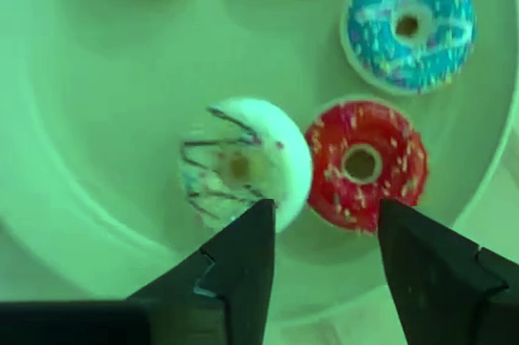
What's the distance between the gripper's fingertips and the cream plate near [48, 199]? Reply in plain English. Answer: Estimated at 0.11 m.
